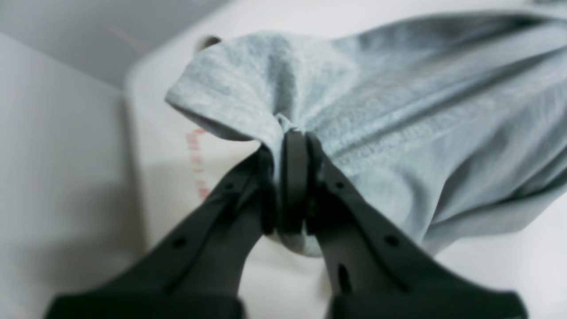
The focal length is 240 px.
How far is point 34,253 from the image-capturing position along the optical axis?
412 mm

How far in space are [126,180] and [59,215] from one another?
0.142 m

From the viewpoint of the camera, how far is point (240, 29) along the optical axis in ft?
1.506

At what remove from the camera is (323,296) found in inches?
11.92

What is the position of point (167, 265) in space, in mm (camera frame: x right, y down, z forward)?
(-27, 24, 54)

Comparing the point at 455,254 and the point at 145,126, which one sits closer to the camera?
the point at 455,254

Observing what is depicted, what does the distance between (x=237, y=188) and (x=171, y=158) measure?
0.436 metres

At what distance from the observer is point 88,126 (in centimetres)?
54.9

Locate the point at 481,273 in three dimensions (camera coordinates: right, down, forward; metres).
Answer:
(0.198, 0.114, 0.244)

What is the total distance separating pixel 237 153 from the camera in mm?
401

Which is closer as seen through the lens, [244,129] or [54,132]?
[244,129]

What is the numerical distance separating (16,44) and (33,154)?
23.1cm

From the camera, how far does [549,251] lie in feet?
0.742

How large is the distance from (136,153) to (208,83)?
1.649ft

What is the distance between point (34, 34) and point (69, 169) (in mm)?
278

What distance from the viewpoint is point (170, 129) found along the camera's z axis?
48.6cm

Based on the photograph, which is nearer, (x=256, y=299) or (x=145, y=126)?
(x=256, y=299)

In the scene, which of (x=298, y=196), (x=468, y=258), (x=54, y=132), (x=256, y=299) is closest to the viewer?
(x=298, y=196)

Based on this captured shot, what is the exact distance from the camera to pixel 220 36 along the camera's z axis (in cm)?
48.0

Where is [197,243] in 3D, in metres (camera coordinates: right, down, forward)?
(-0.023, 0.021, 0.060)

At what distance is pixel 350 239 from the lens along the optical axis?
0.235ft

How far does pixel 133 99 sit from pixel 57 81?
0.153 meters

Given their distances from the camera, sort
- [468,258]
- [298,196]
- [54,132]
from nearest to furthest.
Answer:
[298,196] < [468,258] < [54,132]
